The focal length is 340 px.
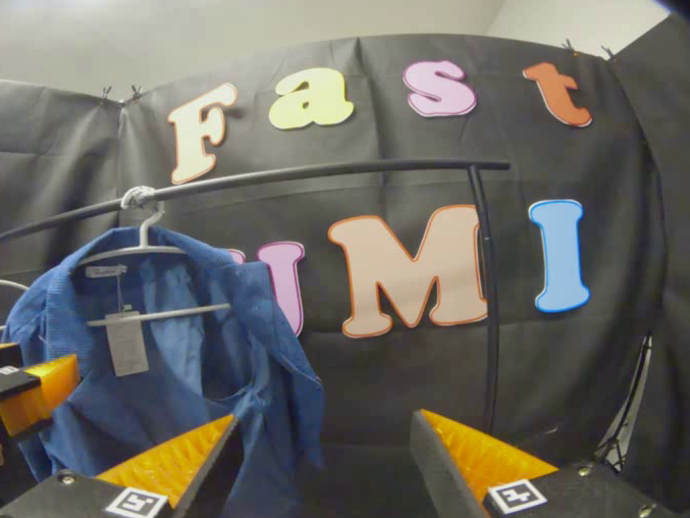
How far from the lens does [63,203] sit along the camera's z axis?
0.658m

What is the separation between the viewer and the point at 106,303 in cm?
33.9

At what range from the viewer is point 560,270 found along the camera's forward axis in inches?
26.66

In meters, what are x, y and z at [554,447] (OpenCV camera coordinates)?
(0.616, 0.579, 0.630)

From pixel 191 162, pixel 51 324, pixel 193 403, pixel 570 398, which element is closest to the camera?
pixel 51 324

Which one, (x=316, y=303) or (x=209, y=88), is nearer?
(x=316, y=303)

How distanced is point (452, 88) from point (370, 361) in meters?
0.869

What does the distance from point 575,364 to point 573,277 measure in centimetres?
25.4

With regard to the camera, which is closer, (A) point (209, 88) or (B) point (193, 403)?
(B) point (193, 403)

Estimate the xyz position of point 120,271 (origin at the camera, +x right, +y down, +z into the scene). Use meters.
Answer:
(-0.297, 0.013, 0.359)

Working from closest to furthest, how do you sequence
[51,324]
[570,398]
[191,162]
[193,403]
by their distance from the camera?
[51,324] → [193,403] → [570,398] → [191,162]

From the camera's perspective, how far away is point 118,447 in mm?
265

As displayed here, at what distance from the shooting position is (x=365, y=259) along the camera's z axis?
2.457 ft

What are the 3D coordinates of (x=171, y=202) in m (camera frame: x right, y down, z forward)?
(-0.502, -0.199, 0.847)

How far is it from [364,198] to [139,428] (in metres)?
0.691

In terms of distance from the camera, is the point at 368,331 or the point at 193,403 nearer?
the point at 193,403

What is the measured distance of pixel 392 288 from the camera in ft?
2.435

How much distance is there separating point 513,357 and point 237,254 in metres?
0.749

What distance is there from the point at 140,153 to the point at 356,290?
0.879 meters

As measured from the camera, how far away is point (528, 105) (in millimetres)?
735

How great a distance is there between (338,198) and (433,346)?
0.460 metres

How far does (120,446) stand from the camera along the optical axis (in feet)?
0.883

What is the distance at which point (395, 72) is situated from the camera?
2.629 ft
